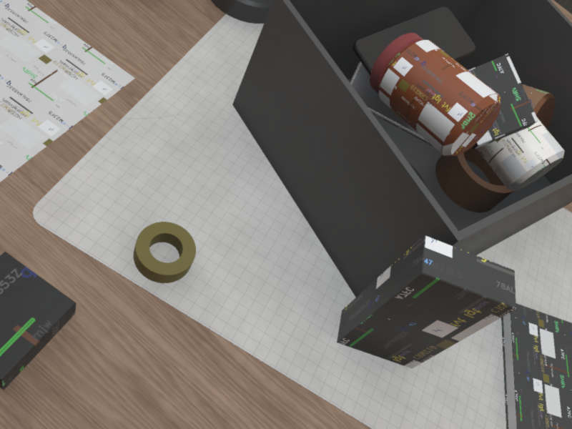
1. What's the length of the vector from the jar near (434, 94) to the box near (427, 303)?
20.0 cm
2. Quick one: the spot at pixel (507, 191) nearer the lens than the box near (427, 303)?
no
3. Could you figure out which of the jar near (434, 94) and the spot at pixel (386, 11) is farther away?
the spot at pixel (386, 11)
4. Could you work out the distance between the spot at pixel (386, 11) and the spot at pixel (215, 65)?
22.1 cm
